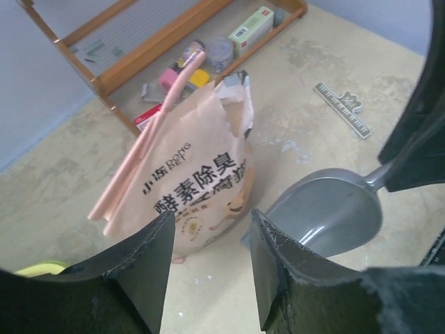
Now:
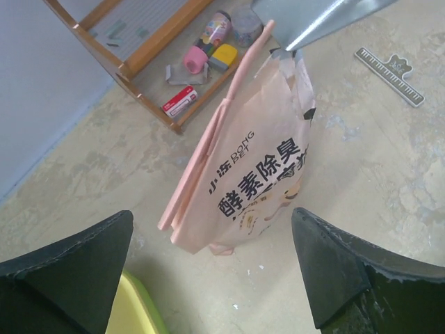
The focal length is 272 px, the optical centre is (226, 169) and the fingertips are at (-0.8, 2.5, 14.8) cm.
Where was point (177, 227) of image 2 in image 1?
[110, 220]
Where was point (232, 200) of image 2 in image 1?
[169, 203]
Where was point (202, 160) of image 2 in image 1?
[135, 162]
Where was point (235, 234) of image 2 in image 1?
[178, 239]
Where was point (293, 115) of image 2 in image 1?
[227, 132]
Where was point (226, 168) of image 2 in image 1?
[162, 173]
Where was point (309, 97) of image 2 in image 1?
[249, 119]
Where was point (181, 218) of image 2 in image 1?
[114, 212]
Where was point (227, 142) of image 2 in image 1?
[162, 150]
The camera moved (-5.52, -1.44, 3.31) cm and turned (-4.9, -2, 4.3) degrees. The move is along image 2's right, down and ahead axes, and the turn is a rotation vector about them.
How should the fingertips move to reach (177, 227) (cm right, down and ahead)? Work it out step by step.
Same point in image 1: (110, 220)
Lens distortion: small
Without the rotation = (110, 220) rotated by (4.9, 2, -4.3) degrees = (126, 204)
Disparity in x = 126 - 177 = -51 px
Pixels from centre = 126 - 226 = -100 px
Depth = (focal length × move right - pixels from centre × move ahead) / disparity = (272 × (-5.52) - (-100) × 3.31) / (-51) = (-1501.44 - (-331)) / (-51) = -1170.44 / (-51) = 22.9 cm
Right of the camera = (x - centre x) × depth / focal length = (177 - 226) × 22.9 / 272 = -4.1 cm
Down from the camera = (y - centre y) × depth / focal length = (227 - 169) × 22.9 / 272 = 4.9 cm
Offset = (right, down, depth) - fingertips = (-4.1, 4.9, 22.9) - (-0.8, 2.5, 14.8) = (-3.3, 2.4, 8.1) cm
Is that point where the fingertips would close? no
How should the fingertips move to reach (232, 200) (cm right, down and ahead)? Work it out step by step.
Same point in image 1: (169, 203)
Lens distortion: small
Without the rotation = (169, 203) rotated by (4.9, 2, -4.3) degrees = (181, 183)
Disparity in x = 181 - 232 = -51 px
Pixels from centre = 181 - 226 = -45 px
Depth = (focal length × move right - pixels from centre × move ahead) / disparity = (272 × (-5.52) - (-45) × 3.31) / (-51) = (-1501.44 - (-148.95)) / (-51) = -1352.49 / (-51) = 26.5 cm
Right of the camera = (x - centre x) × depth / focal length = (232 - 226) × 26.5 / 272 = 0.6 cm
Down from the camera = (y - centre y) × depth / focal length = (200 - 169) × 26.5 / 272 = 3.0 cm
Offset = (right, down, depth) - fingertips = (0.6, 3.0, 26.5) - (-0.8, 2.5, 14.8) = (1.4, 0.5, 11.7) cm
Is that point where the fingertips would close? no
